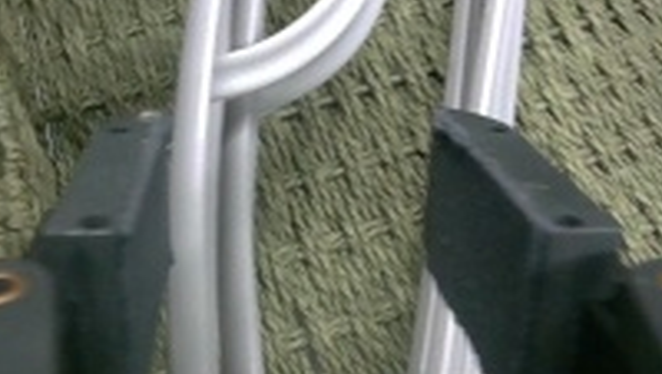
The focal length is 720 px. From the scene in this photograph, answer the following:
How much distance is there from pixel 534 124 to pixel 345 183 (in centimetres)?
6.9

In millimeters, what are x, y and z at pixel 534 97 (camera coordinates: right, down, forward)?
(69, -31, 254)

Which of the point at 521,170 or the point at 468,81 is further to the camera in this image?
the point at 468,81

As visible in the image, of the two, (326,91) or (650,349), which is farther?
(326,91)

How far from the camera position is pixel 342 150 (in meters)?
0.24

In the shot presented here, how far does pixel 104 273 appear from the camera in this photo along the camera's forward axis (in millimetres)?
73

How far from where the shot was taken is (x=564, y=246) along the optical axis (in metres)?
0.08

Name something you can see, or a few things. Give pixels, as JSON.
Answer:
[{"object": "thin white plastic hangers", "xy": [233, 216]}]

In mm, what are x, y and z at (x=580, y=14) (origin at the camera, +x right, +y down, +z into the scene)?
(90, -63, 268)

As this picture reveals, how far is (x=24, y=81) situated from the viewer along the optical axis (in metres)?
0.22

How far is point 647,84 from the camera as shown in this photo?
261 mm

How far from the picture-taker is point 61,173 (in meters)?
0.22

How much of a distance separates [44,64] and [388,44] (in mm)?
118

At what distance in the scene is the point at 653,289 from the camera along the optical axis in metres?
0.07

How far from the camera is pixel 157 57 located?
235 mm

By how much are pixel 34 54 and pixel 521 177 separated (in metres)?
0.19

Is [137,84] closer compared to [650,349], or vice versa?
[650,349]
